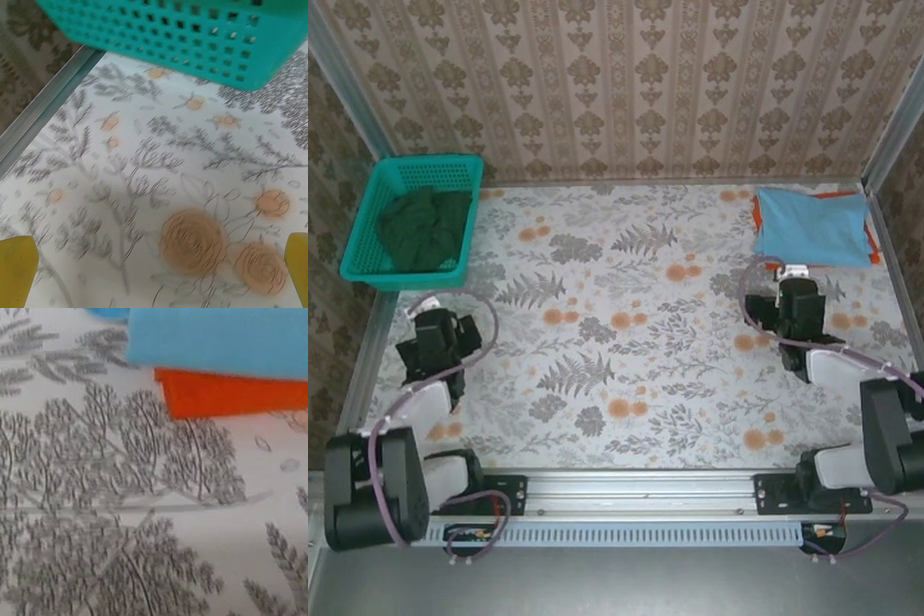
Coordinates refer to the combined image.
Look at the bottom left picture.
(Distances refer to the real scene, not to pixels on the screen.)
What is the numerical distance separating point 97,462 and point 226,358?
55mm

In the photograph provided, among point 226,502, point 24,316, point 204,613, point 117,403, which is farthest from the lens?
point 24,316

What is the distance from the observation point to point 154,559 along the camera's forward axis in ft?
0.582

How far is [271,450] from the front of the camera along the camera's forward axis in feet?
0.656

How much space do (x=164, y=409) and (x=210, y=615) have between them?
78mm

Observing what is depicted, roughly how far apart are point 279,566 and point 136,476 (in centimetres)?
5.6

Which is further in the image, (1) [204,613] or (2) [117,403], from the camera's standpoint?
(2) [117,403]

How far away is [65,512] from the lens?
0.611 ft

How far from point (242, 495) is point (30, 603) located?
2.97 inches

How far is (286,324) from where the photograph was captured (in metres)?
0.178

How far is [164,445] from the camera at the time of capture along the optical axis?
0.659 feet

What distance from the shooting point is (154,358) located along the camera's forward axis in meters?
0.181

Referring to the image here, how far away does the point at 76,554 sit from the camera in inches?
7.01

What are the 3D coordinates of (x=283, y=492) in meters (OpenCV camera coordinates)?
(0.044, 0.010, 0.191)

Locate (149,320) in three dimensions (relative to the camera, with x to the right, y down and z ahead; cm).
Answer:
(-0.1, -4.3, 18.1)

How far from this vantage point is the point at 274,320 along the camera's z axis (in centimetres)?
17.9
